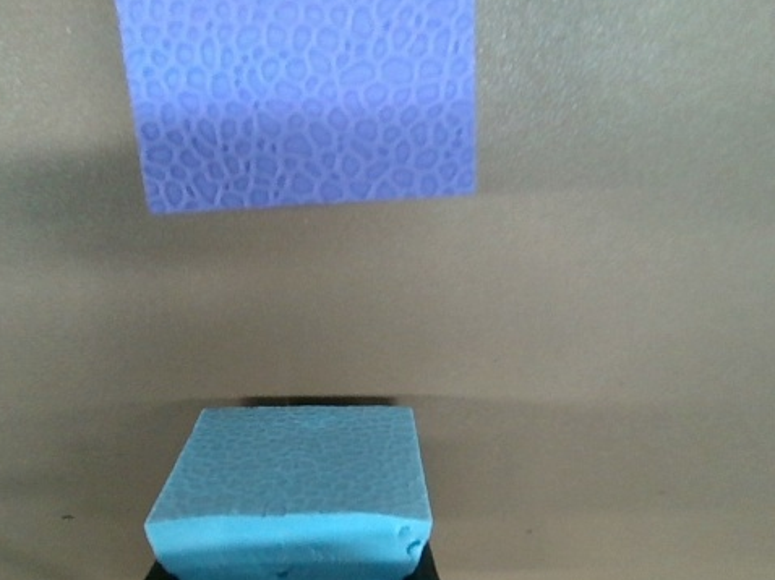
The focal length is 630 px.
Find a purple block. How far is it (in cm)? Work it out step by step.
Pixel: (292, 73)
Edges: (127, 76), (474, 76)
Size in pixels = 474 - 127 = 347 px
Physical size ≈ 6.0 cm
Depth = focal length · physical size / size in pixels = 630 · 6.0 / 347 = 10.9 cm
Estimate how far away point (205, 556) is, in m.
0.13
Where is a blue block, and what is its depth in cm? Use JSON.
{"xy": [291, 483], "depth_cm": 13.9}
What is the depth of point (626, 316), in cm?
17.5
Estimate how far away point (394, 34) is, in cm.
10.5
